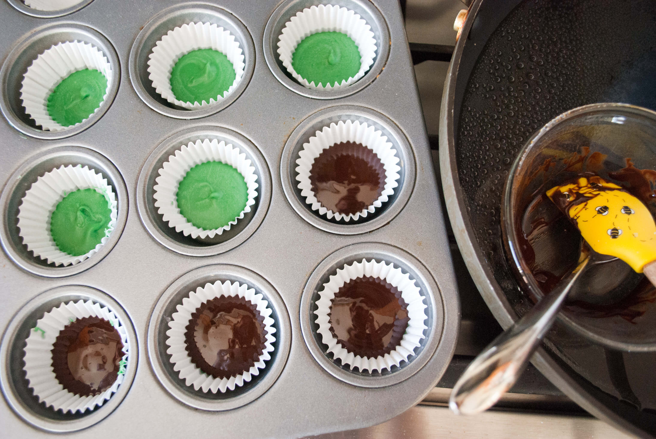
Is the muffin tin cup @ (174, 305) small enough across to fit a 20 centimetres opening?
Yes
Estimate how far from the lens the glossy melted chocolate @ (368, 317) is.
24.1 centimetres
the glossy melted chocolate @ (368, 317), width
4.3 centimetres
Width across the melted chocolate in liner @ (225, 336), please.
4.5 centimetres
